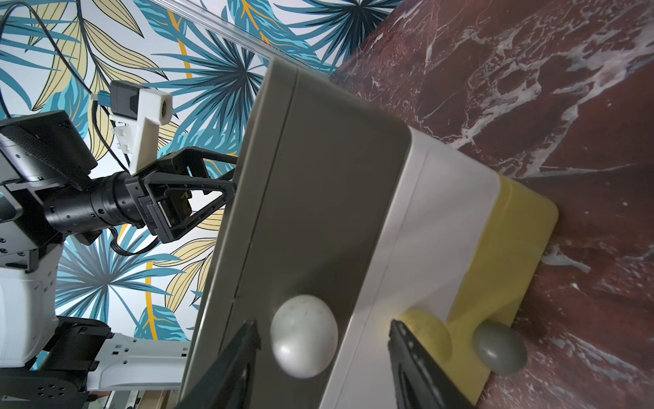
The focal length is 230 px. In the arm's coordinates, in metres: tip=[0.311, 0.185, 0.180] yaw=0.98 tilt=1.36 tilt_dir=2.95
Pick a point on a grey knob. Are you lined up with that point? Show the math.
Grey knob: pixel (498, 345)
Spot straight below the gripper: (323, 332)
Gap right in the picture ≈ 0.001 m
Gap up in the picture ≈ 0.004 m
Picture right, in the arm's axes = (cos(yaw), sin(yaw)) = (cos(0.98), sin(0.98)) = (0.557, 0.830)
Picture up, in the arm's axes = (-sin(yaw), cos(yaw)) = (-0.830, 0.557)
Move = gap right · picture right + gap up · picture up = 0.001 · (0.557, 0.830) + 0.004 · (-0.830, 0.557) = (-0.003, 0.003) m
New position = tip + move = (0.311, 0.185) + (-0.003, 0.003) = (0.308, 0.188) m
Distance to move = √((-0.003)² + 0.003²) = 0.004 m
Lined up (within 0.02 m)? 0.004 < 0.02, so yes
